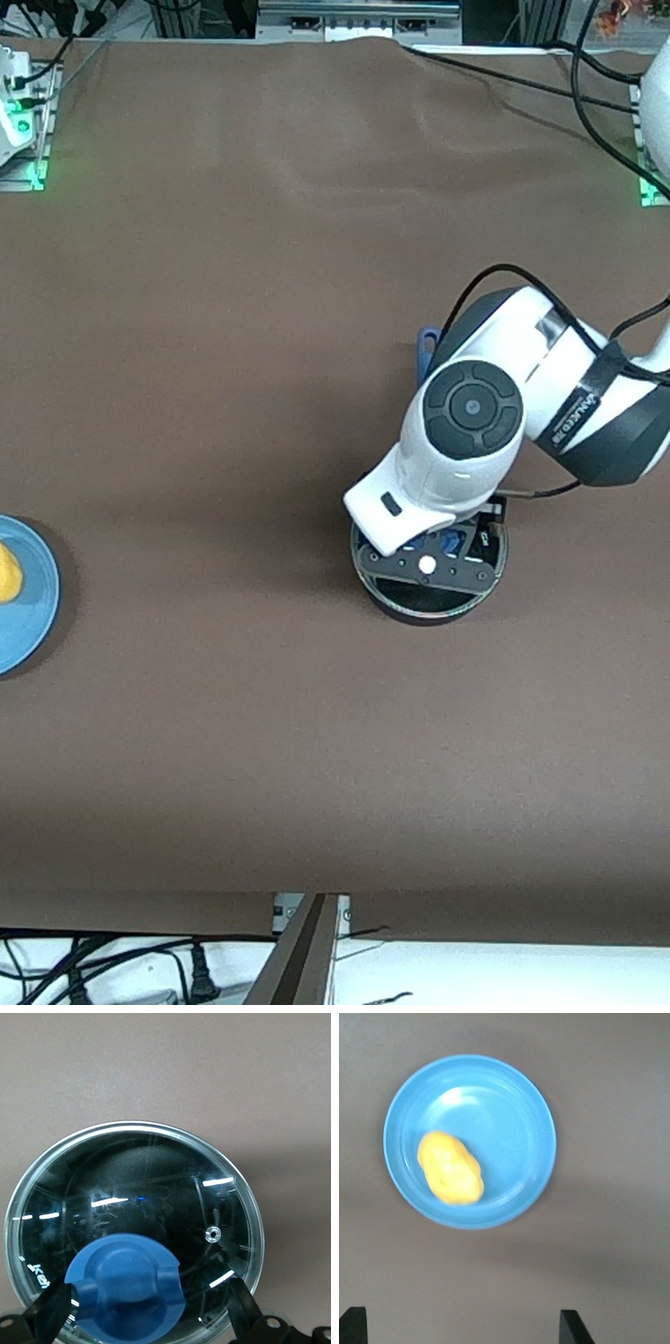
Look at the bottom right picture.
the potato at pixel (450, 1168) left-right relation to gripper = Left.
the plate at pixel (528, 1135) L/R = Right.
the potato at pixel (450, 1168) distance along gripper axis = 0.201 metres.
